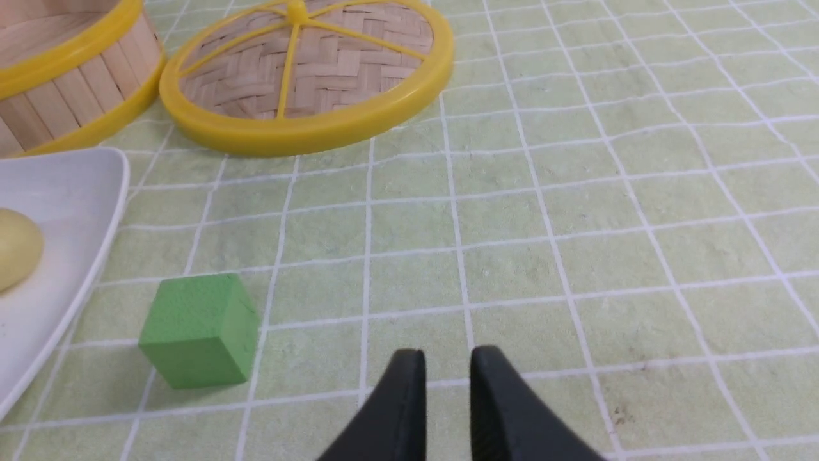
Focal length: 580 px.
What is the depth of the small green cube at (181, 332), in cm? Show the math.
True size ≈ 5.1 cm
Endpoints: (140, 336), (258, 327)
Apparent size = √((258 − 140)² + (336 − 327)²) = 118 px
Depth = focal length × true size / apparent size = 580 × 5.1 / 118 = 25.1 cm
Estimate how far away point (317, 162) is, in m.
0.37
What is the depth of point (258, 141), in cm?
37.4
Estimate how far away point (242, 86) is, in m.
0.40
